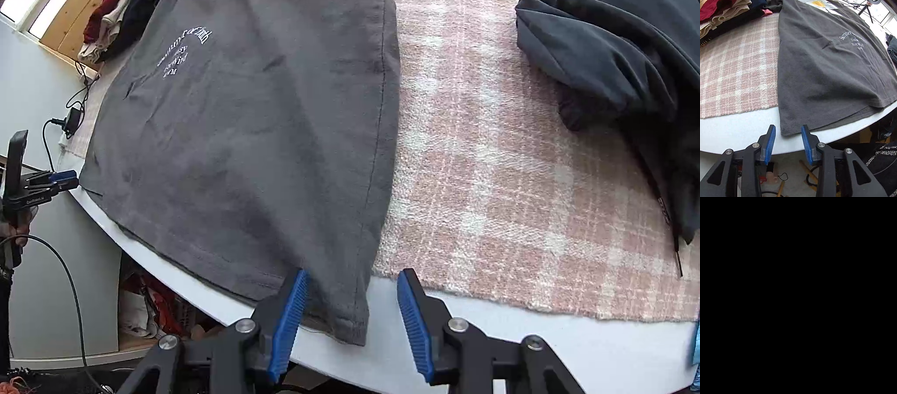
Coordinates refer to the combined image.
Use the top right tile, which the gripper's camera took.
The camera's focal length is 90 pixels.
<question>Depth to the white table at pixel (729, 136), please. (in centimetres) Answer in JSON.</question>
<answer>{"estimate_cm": 12.8}</answer>
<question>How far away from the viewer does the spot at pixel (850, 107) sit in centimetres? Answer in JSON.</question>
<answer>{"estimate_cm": 17.2}</answer>
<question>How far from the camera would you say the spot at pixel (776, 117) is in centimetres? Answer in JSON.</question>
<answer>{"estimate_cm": 15.1}</answer>
